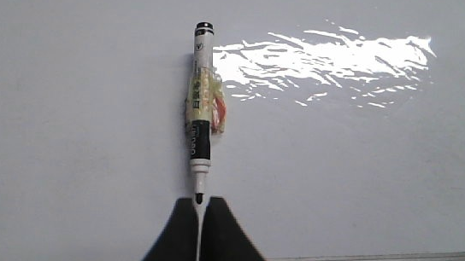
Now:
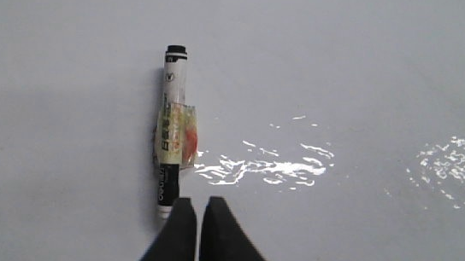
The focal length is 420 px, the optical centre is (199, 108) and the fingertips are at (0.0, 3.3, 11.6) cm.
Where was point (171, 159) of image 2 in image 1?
[202, 115]
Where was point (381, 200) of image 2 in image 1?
[413, 166]
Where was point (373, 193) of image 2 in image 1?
[405, 159]
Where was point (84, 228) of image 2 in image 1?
[118, 193]
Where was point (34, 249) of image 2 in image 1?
[70, 214]
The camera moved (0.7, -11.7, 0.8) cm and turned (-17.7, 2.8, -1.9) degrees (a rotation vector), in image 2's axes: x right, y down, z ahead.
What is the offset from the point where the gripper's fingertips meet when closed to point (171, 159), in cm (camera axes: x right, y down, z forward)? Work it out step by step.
Same point in image 1: (202, 115)
Lens distortion: small
Without the rotation = (202, 115) rotated by (17.7, -2.8, 1.9) degrees = (183, -19)
Parallax in y = -19 - 159 = -178 px
Pixels from centre = -19 - 108 = -127 px
Depth = (focal length * move down - pixels from centre * move ahead) / parallax = (420 * (-11.7) - (-127) * 0.8) / (-178) = (-4914 - (-101.6)) / (-178) = -4812.4 / (-178) = 27.0 cm
Right of the camera = (x - centre x) * depth / focal length = (171 - 199) * 27.0 / 420 = -1.8 cm
Down from the camera = (y - centre y) * depth / focal length = (159 - 108) * 27.0 / 420 = 3.3 cm
From the fingertips = (right, down, depth) - fingertips = (-1.8, 3.3, 27.0) - (0.0, 3.3, 11.6) = (-1.8, 0.0, 15.4) cm
Would closing now pinch that exact spot? no
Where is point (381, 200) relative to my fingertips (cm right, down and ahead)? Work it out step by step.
Same point in image 1: (413, 166)
Lens distortion: small
Without the rotation = (413, 166) rotated by (17.7, -2.8, 1.9) degrees = (388, 42)
Parallax in y = 42 - 200 = -158 px
Pixels from centre = 42 - 108 = -66 px
Depth = (focal length * move down - pixels from centre * move ahead) / parallax = (420 * (-11.7) - (-66) * 0.8) / (-158) = (-4914 - (-52.8)) / (-158) = -4861.2 / (-158) = 30.8 cm
Right of the camera ≈ 13.2 cm
Down from the camera ≈ 6.7 cm
From the fingertips = (right, down, depth) - fingertips = (13.2, 6.7, 30.8) - (0.0, 3.3, 11.6) = (13.2, 3.4, 19.2) cm
Would closing now pinch that exact spot? no
